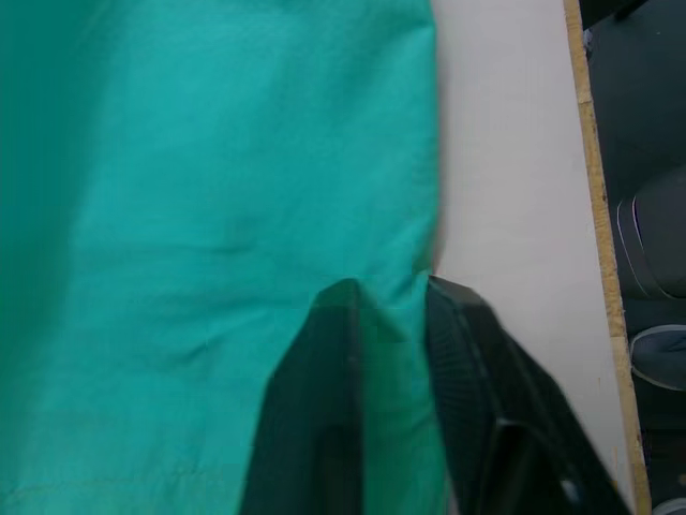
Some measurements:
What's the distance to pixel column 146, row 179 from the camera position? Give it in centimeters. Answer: The depth is 10.4 cm.
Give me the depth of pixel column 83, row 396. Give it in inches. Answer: It's about 3.9 in away.
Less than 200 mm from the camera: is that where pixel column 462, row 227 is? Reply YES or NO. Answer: YES.
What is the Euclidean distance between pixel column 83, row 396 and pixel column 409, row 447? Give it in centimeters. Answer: Best guess: 7.7 cm.
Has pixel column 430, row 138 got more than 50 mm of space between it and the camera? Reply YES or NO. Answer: YES.
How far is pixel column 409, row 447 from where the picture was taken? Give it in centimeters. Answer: 8.8 cm from the camera.
